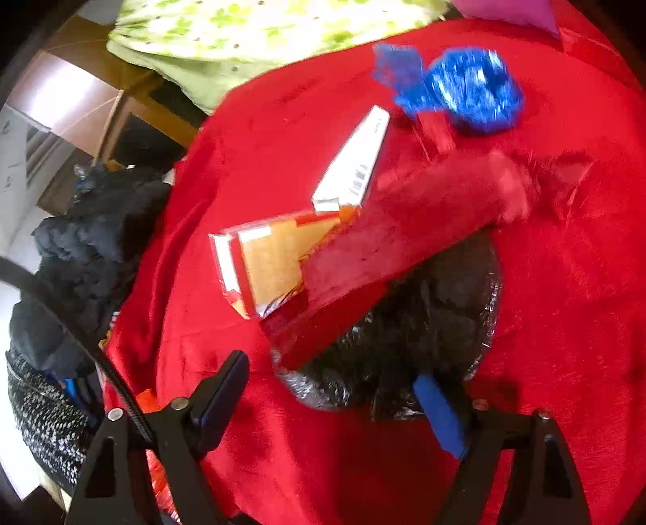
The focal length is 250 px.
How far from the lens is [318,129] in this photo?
0.275m

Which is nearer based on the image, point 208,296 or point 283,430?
point 283,430

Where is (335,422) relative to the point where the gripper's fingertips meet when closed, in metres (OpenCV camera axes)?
(0.004, 0.047, 0.005)

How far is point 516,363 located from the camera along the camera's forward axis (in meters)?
0.087

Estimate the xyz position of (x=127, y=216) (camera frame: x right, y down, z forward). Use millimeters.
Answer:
(-432, -148, 392)

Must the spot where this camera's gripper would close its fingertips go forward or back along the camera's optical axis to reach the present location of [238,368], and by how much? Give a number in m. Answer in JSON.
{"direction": "back", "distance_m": 0.033}

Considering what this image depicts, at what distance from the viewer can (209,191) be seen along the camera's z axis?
1.399ft

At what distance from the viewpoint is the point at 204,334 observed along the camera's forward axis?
26.4cm

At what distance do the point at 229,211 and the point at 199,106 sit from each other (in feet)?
2.513

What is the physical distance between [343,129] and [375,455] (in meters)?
0.299

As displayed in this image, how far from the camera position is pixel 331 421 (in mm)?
137

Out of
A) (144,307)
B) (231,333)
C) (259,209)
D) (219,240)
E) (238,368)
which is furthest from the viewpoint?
(144,307)

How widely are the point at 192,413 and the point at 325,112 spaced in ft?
1.185

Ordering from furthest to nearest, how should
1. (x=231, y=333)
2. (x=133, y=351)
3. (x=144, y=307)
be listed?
(x=144, y=307)
(x=133, y=351)
(x=231, y=333)

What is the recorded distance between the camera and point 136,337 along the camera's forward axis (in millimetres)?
360

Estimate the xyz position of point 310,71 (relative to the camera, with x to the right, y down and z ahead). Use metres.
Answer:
(-0.033, -0.430, 0.362)

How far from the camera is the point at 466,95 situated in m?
0.104

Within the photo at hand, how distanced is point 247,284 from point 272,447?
0.129 meters

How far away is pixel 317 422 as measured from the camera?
0.467ft

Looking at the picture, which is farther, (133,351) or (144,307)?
(144,307)

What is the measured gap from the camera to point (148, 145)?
2.116ft

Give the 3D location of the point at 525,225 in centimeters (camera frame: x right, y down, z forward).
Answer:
(10.9, -3.2, 10.1)

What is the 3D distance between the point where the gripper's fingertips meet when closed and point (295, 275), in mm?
45

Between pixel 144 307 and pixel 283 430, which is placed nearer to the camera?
pixel 283 430

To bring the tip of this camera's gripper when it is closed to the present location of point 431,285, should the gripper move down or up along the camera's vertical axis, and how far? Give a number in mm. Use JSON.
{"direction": "up", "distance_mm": 36}

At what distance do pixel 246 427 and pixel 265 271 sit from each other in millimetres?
145

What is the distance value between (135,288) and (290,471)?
502mm
